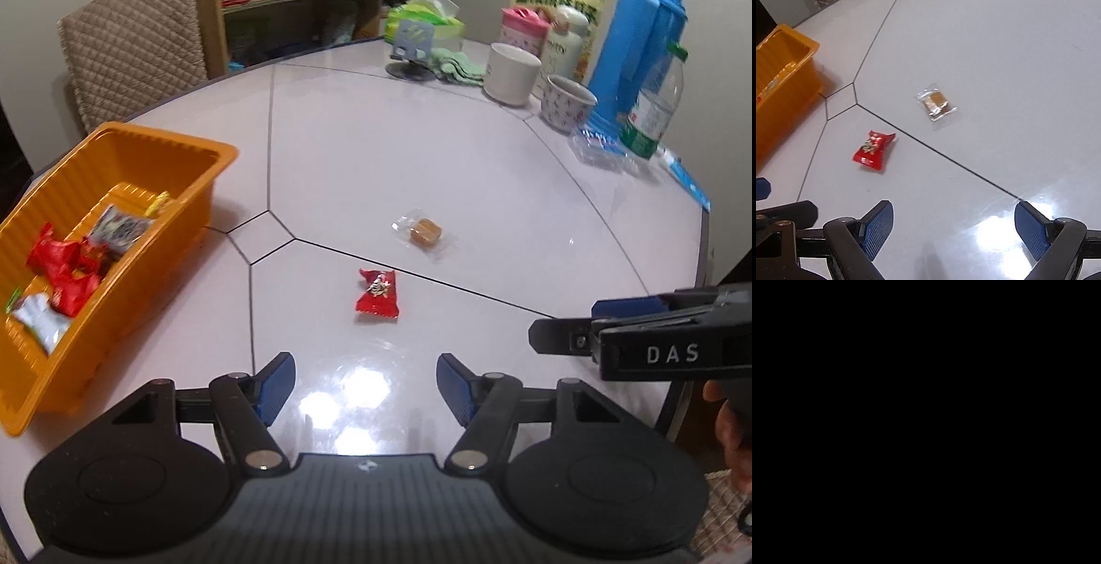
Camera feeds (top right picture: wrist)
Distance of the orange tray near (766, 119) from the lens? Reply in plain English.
From the viewpoint of this photo, the orange tray near (766, 119) is 32.7cm away.
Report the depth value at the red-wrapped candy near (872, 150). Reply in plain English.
The depth of the red-wrapped candy near (872, 150) is 26.6cm.
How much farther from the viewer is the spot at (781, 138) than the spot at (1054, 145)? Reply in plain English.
The extra depth of the spot at (781, 138) over the spot at (1054, 145) is 13.9cm.
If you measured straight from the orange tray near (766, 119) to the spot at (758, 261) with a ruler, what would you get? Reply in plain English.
Between the orange tray near (766, 119) and the spot at (758, 261), the distance is 31.9cm.
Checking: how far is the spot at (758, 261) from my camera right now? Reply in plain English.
The distance from the camera to the spot at (758, 261) is 6.2cm.
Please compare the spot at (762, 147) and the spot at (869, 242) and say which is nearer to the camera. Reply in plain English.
Between the spot at (762, 147) and the spot at (869, 242), the one closer to the camera is the spot at (869, 242).
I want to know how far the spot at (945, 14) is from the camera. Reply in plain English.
From the viewpoint of this photo, the spot at (945, 14) is 38.7cm away.
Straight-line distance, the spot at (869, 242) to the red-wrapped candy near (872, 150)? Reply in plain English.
The real-world distance between the spot at (869, 242) and the red-wrapped candy near (872, 150) is approximately 16.8cm.
